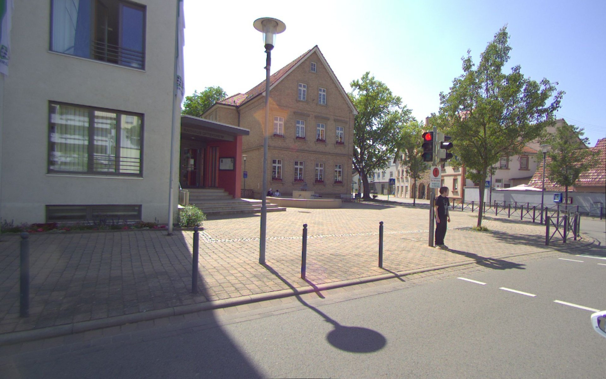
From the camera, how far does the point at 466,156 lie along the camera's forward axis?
1306 centimetres

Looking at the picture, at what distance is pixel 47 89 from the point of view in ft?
28.0

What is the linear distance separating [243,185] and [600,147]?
37.4 metres

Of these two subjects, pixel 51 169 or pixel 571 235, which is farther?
pixel 571 235

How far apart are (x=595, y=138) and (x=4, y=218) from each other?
4666cm

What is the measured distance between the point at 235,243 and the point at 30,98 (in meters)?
6.78

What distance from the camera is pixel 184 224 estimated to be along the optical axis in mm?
9349

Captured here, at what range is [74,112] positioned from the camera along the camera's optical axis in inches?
366

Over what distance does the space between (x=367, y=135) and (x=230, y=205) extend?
2862 centimetres

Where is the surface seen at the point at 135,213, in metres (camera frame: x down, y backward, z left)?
(0.67, -10.00, 5.45)

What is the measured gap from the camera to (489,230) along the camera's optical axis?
1249 cm

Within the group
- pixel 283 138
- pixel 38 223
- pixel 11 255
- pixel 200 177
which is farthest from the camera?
pixel 283 138

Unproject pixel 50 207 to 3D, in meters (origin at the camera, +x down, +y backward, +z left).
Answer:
(0.43, -9.14, 7.51)

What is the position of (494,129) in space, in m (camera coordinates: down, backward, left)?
(-2.38, -12.49, -7.61)

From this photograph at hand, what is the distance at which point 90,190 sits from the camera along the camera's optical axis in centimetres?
915

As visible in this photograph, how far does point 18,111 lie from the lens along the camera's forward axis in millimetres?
8248

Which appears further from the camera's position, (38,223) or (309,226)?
(309,226)

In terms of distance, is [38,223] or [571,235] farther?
[571,235]

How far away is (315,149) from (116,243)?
27201 millimetres

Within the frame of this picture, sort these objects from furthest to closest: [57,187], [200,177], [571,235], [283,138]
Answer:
1. [283,138]
2. [200,177]
3. [571,235]
4. [57,187]

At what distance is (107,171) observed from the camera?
9525mm

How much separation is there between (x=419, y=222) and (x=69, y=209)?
13541 mm

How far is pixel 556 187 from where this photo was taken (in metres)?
34.0
